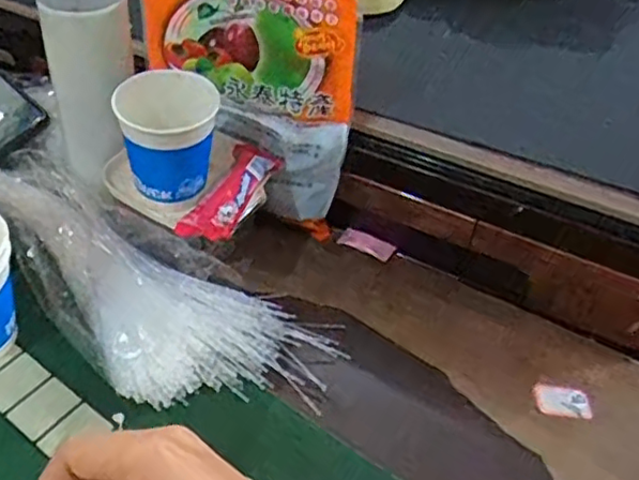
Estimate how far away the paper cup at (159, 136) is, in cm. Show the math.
Opposite edges: (165, 69), (165, 204)
Physical span ≈ 9.5 cm
Span in the image = 204 - 69 = 135 px
Focal length ≈ 670 px
Depth = focal length × physical span / span in the image = 670 × 9.5 / 135 = 47.1 cm
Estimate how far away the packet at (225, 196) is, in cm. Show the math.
Opposite edges: (257, 147), (189, 237)
Physical span ≈ 8.2 cm
Span in the image = √((257 - 189)² + (237 - 147)²) = 113 px
Depth = focal length × physical span / span in the image = 670 × 8.2 / 113 = 48.6 cm
